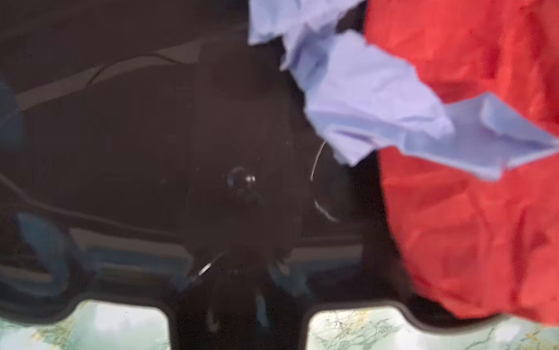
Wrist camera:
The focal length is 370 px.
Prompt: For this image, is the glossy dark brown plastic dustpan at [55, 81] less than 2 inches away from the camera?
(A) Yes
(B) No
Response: (B)

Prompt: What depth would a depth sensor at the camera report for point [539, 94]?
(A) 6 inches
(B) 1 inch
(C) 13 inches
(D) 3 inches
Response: (D)

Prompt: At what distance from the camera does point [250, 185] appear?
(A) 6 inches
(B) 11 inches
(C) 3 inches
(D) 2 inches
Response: (C)

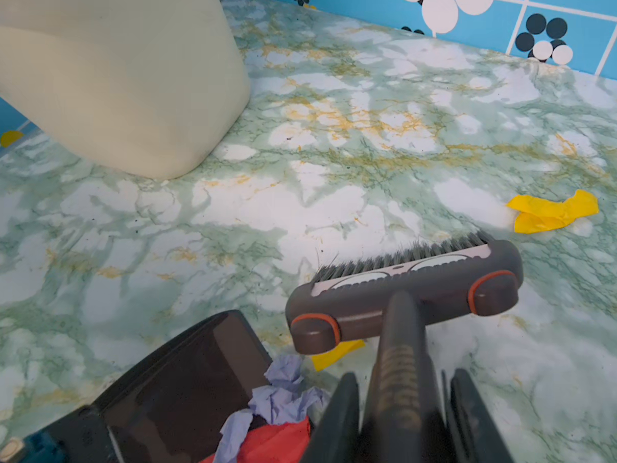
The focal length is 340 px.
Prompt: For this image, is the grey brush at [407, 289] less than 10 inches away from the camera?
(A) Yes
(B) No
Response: (A)

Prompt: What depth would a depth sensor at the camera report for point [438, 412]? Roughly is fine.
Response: 3 inches

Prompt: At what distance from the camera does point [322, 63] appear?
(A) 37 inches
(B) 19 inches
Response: (B)

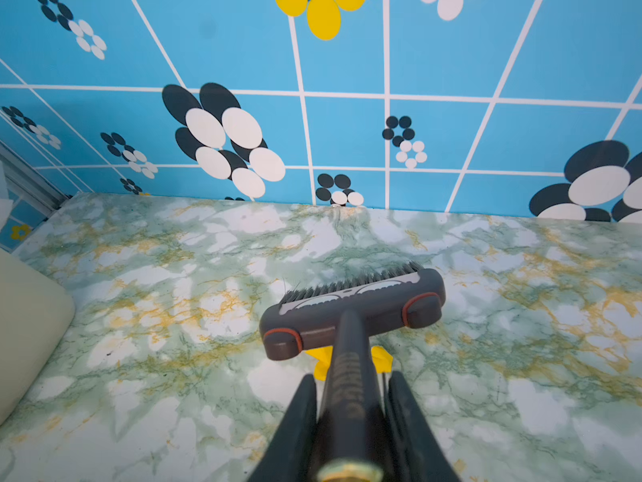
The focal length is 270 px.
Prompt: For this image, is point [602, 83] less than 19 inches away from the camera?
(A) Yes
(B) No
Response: (A)

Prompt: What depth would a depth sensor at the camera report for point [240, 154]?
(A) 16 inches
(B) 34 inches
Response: (A)

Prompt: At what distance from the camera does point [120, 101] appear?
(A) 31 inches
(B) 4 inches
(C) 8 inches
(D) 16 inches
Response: (D)

